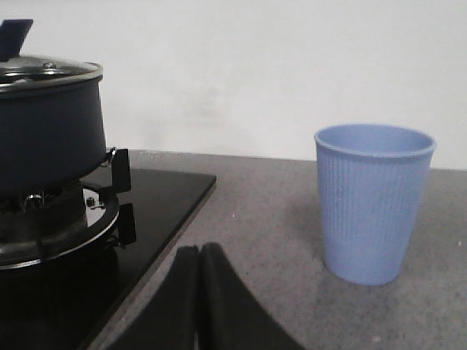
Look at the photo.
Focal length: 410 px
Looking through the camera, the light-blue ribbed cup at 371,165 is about 10.8 in away.
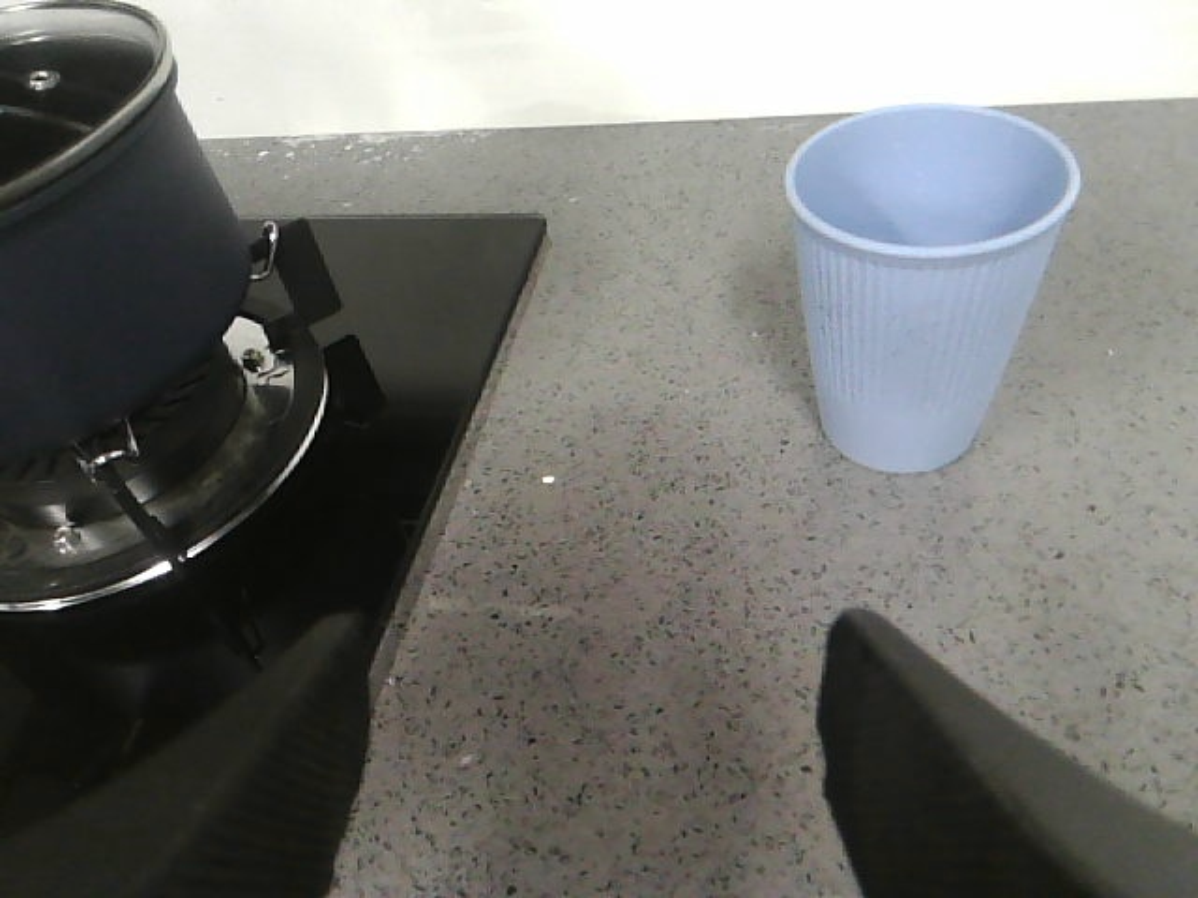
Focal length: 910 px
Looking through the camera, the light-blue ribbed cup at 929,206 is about 11.6 in away.
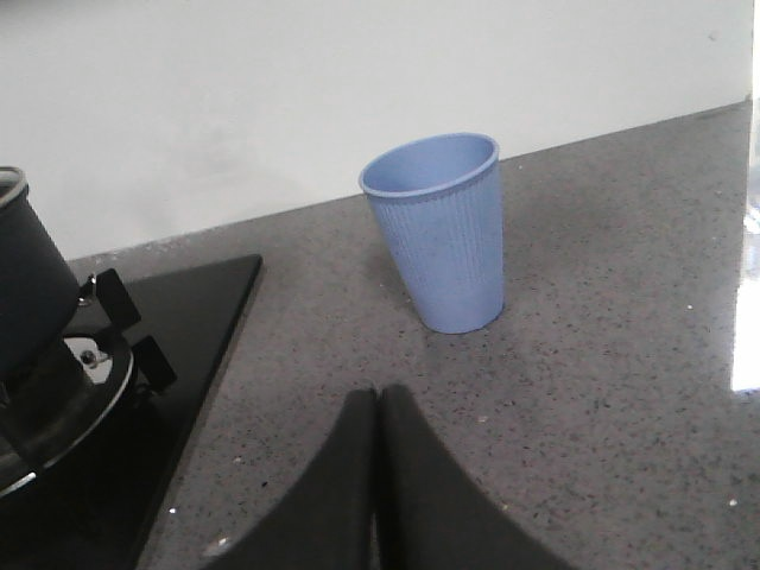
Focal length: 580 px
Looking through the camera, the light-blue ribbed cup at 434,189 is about 11.6 in away.
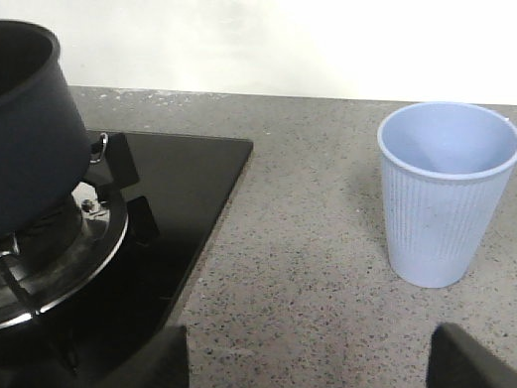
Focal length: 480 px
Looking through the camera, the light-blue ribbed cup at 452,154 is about 12.0 in away.
